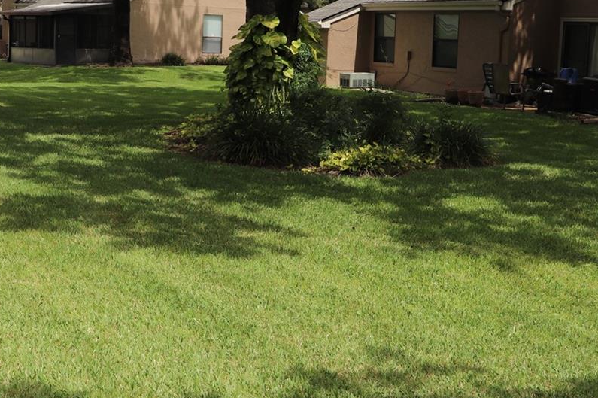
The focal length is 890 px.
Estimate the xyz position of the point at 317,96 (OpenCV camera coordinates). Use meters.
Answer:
(0.28, -1.59, 13.83)

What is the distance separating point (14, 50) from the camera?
42102mm

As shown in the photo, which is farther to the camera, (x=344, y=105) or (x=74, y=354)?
(x=344, y=105)

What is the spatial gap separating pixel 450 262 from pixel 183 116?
11.9m

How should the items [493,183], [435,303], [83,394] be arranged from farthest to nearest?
[493,183] → [435,303] → [83,394]

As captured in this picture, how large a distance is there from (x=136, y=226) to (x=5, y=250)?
1442mm

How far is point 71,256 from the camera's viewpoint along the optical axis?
7371mm

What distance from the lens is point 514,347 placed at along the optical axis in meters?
5.72

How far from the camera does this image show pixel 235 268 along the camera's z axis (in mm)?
7277

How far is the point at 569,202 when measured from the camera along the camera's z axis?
10528 millimetres

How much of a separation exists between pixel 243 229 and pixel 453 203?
281cm

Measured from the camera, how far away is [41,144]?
13855 mm

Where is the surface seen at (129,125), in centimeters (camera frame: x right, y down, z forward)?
(-326, -141, 1698)

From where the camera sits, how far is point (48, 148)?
13.4 m

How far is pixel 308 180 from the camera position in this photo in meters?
11.4

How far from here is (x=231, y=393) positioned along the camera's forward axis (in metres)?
4.76

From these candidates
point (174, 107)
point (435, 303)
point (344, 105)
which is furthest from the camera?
point (174, 107)

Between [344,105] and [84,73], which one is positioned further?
[84,73]

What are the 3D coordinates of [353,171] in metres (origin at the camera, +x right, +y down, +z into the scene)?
(0.73, -0.38, 11.99)

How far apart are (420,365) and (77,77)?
88.6ft

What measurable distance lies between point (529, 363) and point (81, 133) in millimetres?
11512

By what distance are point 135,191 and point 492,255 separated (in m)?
4.28
